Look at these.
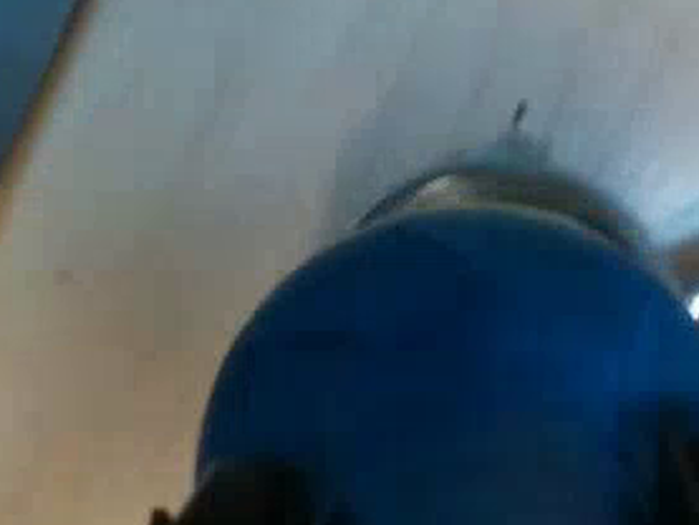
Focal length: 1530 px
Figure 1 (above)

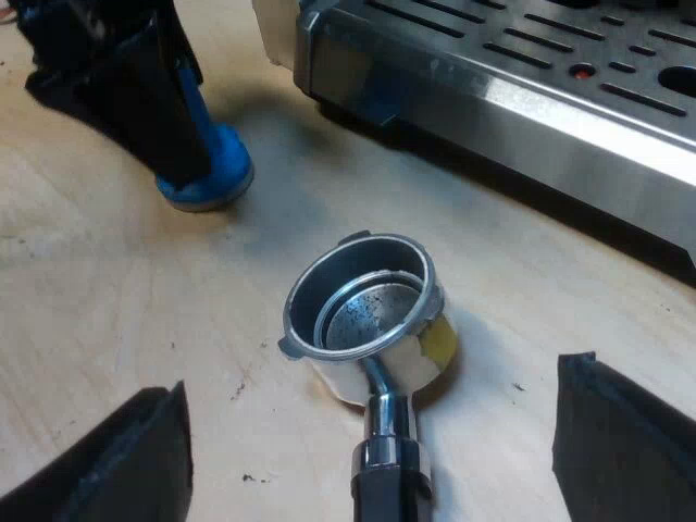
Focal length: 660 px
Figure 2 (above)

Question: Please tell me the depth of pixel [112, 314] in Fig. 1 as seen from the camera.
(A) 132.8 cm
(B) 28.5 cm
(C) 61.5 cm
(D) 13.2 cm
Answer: B

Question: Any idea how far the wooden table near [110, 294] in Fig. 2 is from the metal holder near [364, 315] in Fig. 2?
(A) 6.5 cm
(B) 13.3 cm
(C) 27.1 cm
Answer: B

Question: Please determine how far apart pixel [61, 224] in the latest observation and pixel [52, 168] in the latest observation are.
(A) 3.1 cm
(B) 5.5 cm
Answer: B

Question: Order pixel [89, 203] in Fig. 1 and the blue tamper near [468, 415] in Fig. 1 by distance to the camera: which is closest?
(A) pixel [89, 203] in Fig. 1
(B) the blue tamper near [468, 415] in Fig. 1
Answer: B

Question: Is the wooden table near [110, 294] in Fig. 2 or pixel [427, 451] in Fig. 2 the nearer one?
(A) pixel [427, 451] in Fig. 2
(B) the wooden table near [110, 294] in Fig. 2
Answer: A

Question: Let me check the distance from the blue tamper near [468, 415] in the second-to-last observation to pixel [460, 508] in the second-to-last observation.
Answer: 1.3 cm.

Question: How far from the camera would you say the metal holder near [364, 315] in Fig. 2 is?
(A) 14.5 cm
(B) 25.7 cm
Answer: B

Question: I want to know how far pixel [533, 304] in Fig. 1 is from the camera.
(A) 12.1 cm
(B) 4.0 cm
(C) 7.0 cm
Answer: A

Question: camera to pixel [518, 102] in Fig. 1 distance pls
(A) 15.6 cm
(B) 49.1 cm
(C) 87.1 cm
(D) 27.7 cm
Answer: D

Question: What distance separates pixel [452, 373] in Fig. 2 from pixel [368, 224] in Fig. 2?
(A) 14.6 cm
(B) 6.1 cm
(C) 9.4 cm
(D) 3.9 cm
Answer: C

